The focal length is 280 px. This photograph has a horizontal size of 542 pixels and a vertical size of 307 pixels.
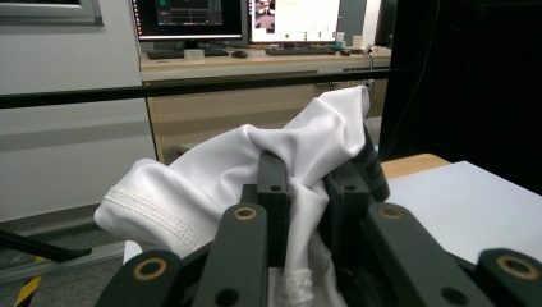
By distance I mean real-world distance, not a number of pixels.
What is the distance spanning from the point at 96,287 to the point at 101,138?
64.7 cm

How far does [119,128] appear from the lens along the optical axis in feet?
4.323

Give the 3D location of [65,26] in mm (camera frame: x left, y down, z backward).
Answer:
(817, -506, -1093)

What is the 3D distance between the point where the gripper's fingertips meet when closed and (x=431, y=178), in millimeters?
648

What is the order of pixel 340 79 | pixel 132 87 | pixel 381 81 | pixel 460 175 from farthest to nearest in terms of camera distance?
pixel 381 81, pixel 340 79, pixel 132 87, pixel 460 175

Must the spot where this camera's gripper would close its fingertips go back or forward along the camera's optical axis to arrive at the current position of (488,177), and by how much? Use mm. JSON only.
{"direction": "forward", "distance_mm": 540}

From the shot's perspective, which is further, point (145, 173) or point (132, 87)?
point (132, 87)

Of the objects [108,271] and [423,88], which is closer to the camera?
[108,271]

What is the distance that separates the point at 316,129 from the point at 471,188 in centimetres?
67.2

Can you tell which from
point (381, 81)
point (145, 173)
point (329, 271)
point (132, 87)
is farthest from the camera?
point (381, 81)

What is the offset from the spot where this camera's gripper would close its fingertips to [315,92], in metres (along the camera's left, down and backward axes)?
(-0.251, -0.371, -1.544)

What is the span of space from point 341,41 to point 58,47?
1.677m

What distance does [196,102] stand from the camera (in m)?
1.447

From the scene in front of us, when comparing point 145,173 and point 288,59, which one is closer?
point 145,173

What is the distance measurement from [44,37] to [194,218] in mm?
1394

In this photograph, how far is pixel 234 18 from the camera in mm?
1661

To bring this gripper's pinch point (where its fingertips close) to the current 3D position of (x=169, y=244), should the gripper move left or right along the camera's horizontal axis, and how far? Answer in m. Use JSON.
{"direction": "left", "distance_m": 0.046}

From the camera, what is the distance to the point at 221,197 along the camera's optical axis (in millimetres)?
104

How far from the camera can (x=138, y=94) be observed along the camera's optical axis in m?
1.020

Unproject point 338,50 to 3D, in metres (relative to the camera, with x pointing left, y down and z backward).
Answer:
(-0.438, -0.677, -1.816)

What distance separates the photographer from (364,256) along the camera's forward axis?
0.245ft

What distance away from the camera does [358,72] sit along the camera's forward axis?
1414 mm

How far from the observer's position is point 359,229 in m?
0.079

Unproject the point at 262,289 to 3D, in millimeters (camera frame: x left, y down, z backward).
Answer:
(2, 24, -49)

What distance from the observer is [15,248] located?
1097 millimetres

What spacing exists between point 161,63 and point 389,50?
149.0 cm

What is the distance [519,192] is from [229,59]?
1296 mm
